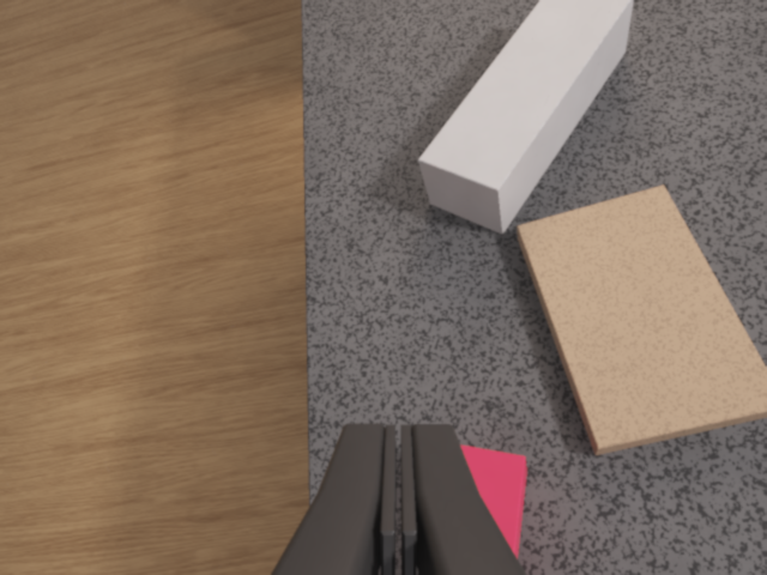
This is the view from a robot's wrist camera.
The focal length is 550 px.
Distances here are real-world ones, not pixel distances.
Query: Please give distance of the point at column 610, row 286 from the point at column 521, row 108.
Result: 6.7 inches
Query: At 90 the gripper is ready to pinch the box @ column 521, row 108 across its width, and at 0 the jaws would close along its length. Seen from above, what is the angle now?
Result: 55 deg
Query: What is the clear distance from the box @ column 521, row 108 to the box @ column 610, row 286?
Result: 0.6 inches
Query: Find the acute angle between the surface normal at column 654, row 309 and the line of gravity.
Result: 0 deg
